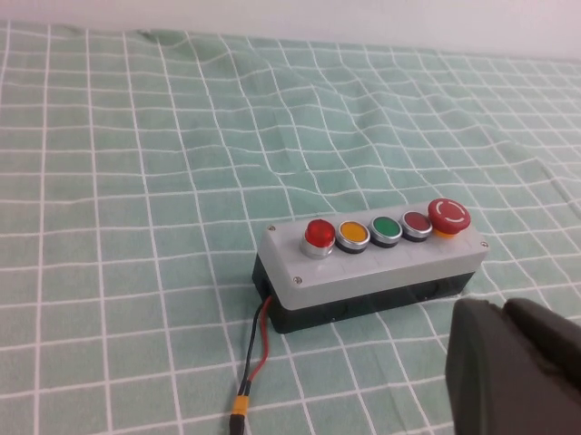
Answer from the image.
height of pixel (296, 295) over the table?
2.1 in
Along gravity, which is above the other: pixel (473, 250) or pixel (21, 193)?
Pixel (473, 250)
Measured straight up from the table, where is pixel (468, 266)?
1.7 in
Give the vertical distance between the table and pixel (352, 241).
3.0 in
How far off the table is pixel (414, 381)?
0.0 in
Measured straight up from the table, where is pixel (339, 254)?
2.6 in
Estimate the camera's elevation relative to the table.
15.3 in
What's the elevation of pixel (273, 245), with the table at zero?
2.5 in
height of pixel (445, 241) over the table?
2.5 in
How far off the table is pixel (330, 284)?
2.4 in
